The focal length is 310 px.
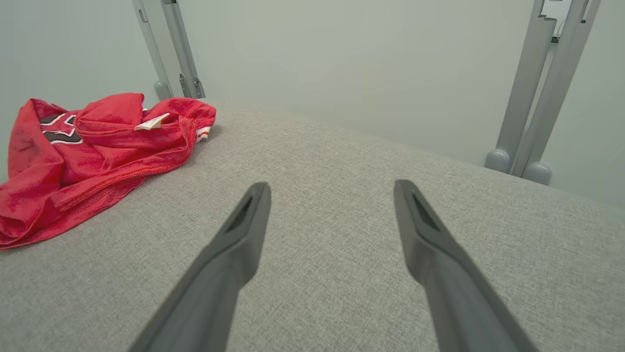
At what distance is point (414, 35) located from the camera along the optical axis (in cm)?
56.3

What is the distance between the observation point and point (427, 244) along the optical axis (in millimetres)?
82

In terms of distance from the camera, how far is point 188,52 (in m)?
1.067

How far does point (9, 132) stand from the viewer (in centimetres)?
79.5

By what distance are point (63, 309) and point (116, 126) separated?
0.615 feet

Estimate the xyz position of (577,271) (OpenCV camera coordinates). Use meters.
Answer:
(0.173, 0.062, 0.197)

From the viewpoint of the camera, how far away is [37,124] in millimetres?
332

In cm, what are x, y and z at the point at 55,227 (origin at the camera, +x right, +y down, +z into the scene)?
(-22.3, 4.5, 27.4)

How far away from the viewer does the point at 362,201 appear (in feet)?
0.884

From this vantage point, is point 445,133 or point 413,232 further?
point 445,133

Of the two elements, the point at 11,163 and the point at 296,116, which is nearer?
the point at 11,163

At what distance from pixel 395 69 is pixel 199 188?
48.0 centimetres

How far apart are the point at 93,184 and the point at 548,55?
24.04 inches

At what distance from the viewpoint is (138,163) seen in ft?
1.037

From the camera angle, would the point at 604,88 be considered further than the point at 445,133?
No

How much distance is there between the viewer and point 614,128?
1.419ft

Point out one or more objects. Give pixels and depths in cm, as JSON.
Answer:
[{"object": "garment", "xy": [87, 161], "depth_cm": 31.6}]

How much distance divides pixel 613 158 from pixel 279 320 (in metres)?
0.558
